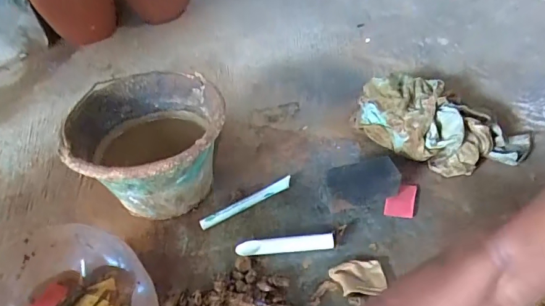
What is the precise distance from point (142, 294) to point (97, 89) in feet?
1.306

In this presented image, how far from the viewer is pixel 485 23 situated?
1.022 metres

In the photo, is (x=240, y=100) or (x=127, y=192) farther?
(x=240, y=100)

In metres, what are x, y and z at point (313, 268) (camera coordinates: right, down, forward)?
(0.060, 0.169, 0.591)

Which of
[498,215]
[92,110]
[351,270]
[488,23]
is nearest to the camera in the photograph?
[351,270]

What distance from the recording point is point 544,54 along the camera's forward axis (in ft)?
3.043

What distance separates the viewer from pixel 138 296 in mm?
458

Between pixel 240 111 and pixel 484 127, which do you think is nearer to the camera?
pixel 484 127

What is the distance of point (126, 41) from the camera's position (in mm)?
1245

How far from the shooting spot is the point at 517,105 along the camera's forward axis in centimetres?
78.4

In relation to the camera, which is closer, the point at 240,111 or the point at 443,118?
the point at 443,118

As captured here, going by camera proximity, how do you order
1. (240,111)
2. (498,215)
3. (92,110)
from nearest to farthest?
1. (498,215)
2. (92,110)
3. (240,111)

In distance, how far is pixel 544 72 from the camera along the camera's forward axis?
0.865 m

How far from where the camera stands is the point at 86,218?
707mm

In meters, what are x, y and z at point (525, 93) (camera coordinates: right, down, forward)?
(0.509, -0.120, 0.808)

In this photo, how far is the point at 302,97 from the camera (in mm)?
884

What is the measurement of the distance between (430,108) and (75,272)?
642 mm

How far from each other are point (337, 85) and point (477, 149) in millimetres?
321

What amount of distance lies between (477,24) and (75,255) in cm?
102.6

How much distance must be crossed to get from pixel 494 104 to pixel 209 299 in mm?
638

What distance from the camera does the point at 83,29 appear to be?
116.0cm

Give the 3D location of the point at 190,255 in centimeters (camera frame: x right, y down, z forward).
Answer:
(-13.0, 16.2, 63.5)

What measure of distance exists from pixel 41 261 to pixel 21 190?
0.899ft
